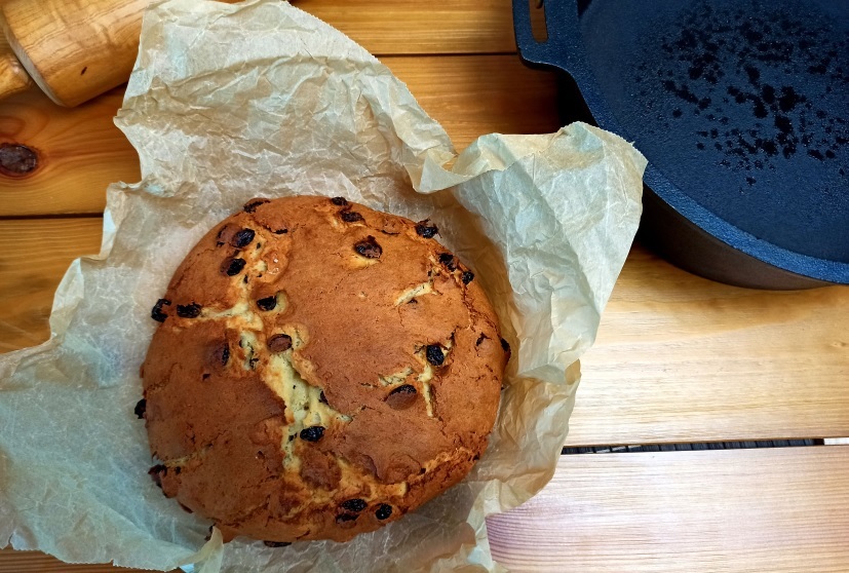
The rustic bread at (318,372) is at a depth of 18.9 inches.
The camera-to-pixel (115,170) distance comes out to 22.7 inches.
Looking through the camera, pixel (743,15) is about 25.1 inches away.
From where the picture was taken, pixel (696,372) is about 23.2 inches away.
